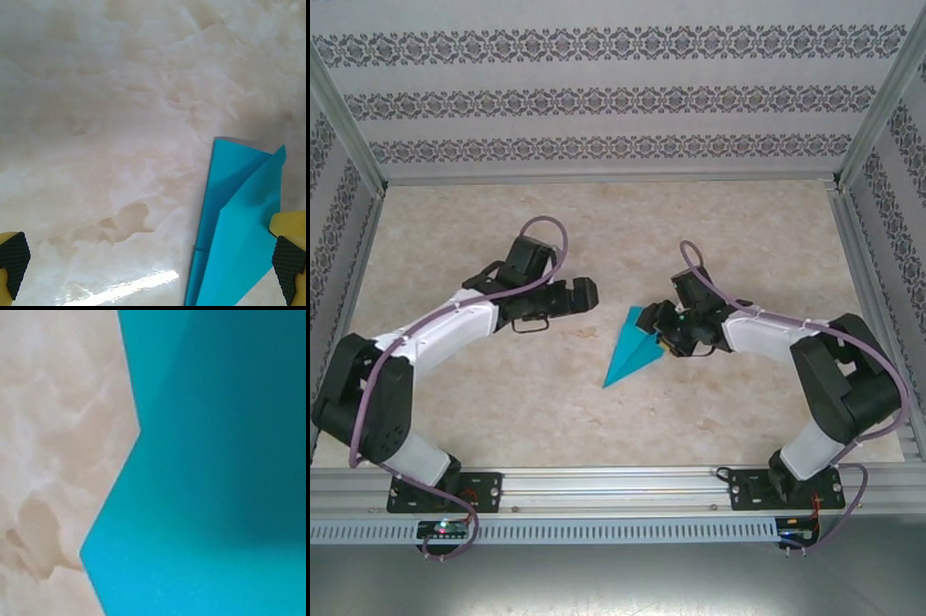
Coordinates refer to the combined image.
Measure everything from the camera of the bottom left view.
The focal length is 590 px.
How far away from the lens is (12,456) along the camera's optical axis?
0.20m

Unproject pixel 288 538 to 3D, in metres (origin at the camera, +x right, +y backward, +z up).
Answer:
(0.024, -0.101, -0.013)

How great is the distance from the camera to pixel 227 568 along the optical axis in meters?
0.11

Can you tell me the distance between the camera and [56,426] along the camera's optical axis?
6.83 inches

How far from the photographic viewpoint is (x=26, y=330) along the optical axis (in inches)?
6.62

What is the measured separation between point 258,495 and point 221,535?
0.040 ft

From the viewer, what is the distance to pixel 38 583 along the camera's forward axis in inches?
8.64

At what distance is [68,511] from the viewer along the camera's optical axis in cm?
18.5

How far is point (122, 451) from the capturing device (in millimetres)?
153

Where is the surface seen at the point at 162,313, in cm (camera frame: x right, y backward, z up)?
(0.2, -12.2, 3.1)

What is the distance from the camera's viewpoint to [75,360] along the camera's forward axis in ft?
0.51

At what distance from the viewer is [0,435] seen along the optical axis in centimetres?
20.1

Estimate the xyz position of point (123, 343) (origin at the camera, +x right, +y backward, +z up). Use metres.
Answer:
(-0.006, -0.139, 0.027)
